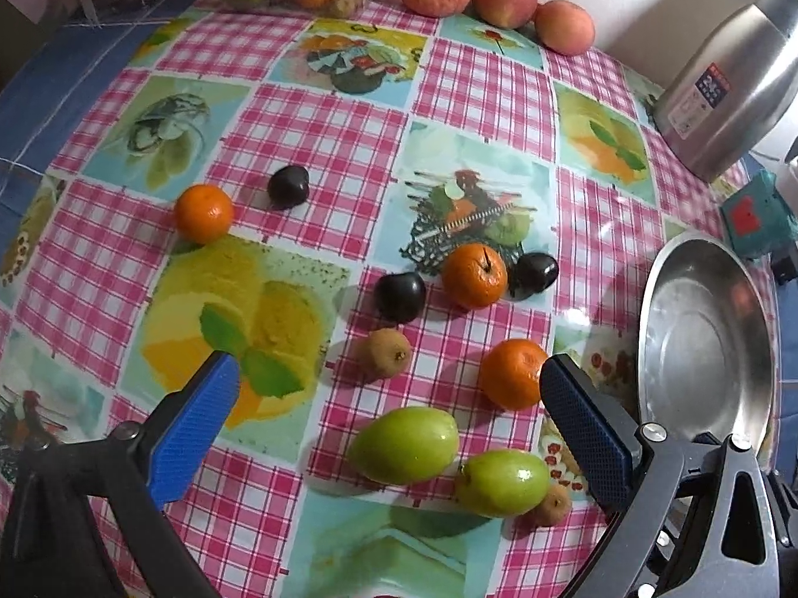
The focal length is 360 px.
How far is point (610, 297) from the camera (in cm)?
22.4
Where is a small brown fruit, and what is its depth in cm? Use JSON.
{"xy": [382, 355], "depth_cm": 17.0}
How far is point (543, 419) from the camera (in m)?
0.186
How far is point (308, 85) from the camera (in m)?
0.263
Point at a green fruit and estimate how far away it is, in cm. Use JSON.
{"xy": [408, 445], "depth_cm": 14.3}
